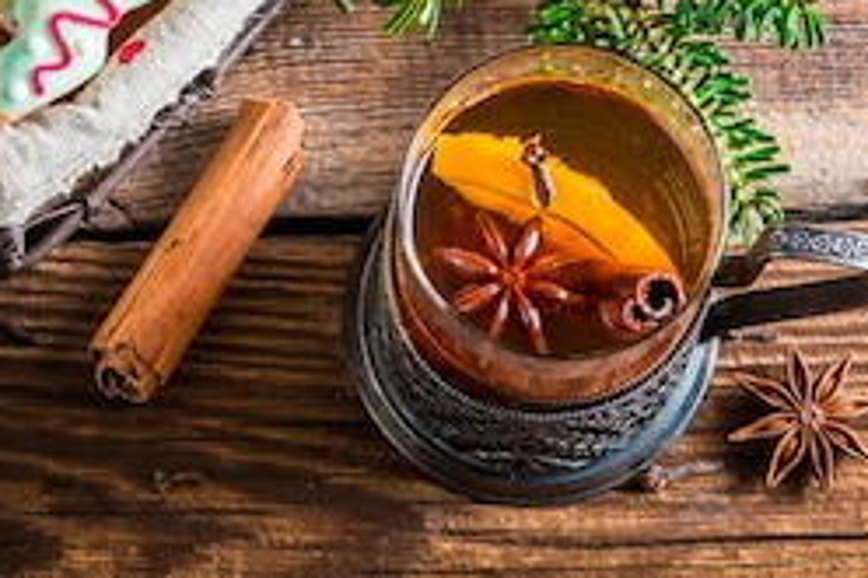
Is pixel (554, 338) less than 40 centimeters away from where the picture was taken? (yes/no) No.
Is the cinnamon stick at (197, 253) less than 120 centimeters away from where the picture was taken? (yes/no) Yes.
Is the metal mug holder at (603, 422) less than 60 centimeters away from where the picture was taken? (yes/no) No.
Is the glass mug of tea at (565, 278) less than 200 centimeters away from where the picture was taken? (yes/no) Yes.
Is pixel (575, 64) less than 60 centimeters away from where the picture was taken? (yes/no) No.
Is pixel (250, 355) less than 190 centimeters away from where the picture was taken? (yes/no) Yes.
